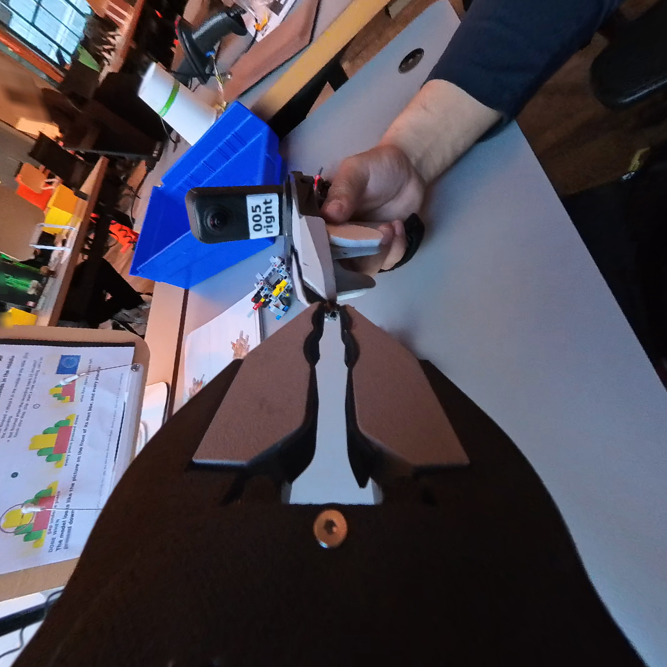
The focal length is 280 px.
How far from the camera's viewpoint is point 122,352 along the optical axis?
0.459m

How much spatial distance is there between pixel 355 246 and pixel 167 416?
18.95 inches

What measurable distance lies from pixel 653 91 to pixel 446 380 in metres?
0.355

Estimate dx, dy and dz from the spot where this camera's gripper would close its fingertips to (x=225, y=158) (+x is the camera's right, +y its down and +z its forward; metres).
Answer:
(-0.197, -0.304, 0.358)

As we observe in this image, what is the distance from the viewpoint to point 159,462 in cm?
6.4

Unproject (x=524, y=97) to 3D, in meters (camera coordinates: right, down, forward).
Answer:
(0.172, -0.213, 0.252)

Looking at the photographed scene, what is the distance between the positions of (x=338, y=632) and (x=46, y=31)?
710.7cm

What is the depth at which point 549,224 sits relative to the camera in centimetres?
22.4

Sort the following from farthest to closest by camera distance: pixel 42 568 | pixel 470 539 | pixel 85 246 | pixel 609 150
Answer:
pixel 85 246 → pixel 609 150 → pixel 42 568 → pixel 470 539

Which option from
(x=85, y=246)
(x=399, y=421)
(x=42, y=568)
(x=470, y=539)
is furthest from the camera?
(x=85, y=246)

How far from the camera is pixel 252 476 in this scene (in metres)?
0.063

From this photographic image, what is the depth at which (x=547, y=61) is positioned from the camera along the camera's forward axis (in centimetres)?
23.7

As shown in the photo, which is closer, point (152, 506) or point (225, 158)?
point (152, 506)

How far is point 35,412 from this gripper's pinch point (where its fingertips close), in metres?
0.487

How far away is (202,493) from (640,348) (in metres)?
0.251

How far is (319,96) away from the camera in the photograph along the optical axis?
51.0 centimetres

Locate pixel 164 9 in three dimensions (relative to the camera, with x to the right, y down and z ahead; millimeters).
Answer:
(-1781, -3416, 2954)

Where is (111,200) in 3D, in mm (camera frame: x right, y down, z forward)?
(-1426, -852, 1799)

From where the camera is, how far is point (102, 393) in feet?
1.388

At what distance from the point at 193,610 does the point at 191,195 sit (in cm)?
25.5

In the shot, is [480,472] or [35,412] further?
[35,412]

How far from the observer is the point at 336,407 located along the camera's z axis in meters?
0.295

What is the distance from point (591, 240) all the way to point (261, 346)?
34.1 centimetres

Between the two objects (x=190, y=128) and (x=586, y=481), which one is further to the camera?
(x=190, y=128)

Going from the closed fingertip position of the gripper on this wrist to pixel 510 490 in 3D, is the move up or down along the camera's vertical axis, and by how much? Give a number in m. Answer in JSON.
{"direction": "down", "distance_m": 0.048}

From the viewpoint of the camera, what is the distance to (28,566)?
1.058ft

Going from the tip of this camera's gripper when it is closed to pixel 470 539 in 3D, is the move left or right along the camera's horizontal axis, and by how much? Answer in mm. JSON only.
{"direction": "right", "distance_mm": 24}
